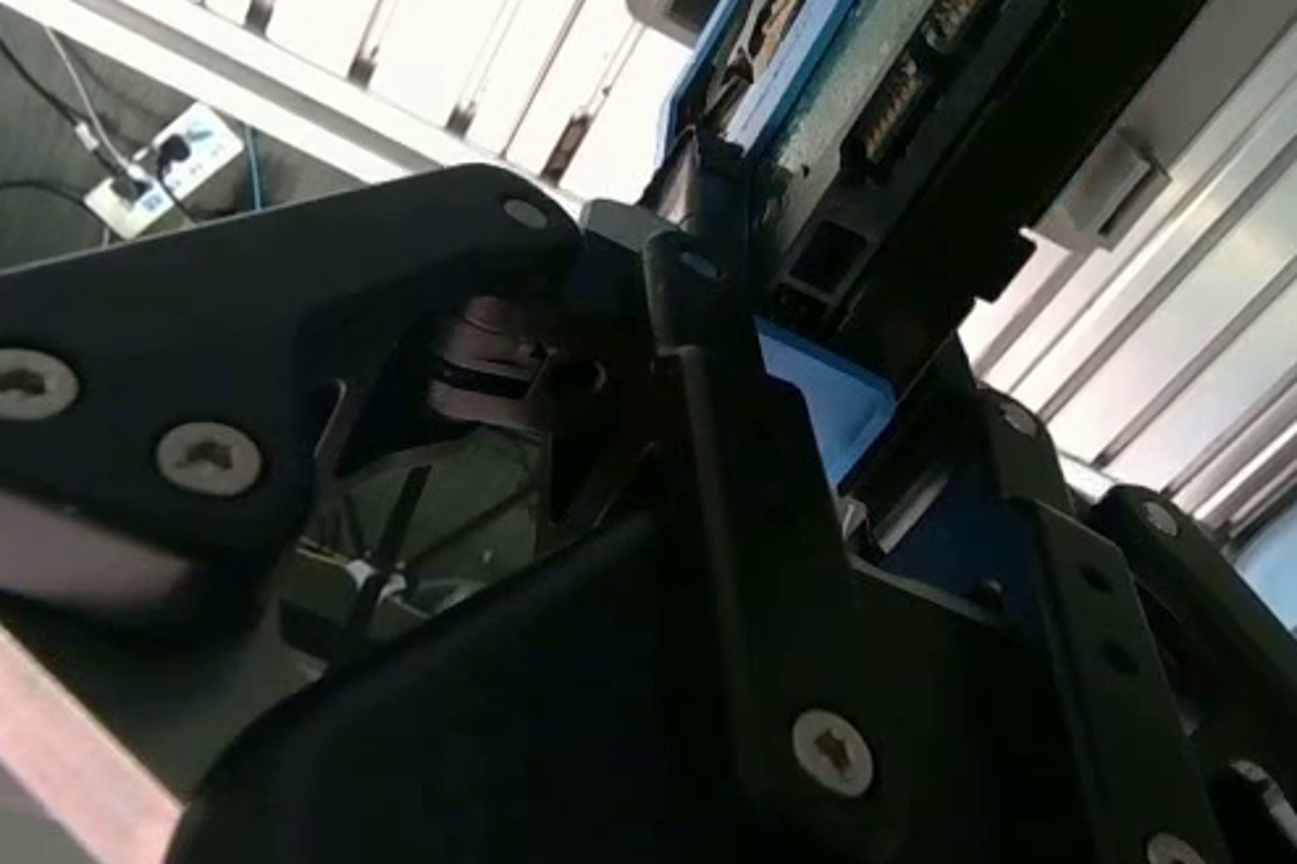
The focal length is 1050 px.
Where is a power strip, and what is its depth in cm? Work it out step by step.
Pixel: (208, 143)
Edge pixels: (145, 148), (187, 198)
Apparent size = sqrt((187 - 145)^2 + (198 - 148)^2) = 65 px
Physical size ≈ 7.7 cm
Distance from the camera = focal length * physical size / apparent size = 1050 * 7.7 / 65 = 124.4 cm
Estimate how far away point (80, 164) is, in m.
1.328
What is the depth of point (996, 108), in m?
0.116
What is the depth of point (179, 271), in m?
0.081
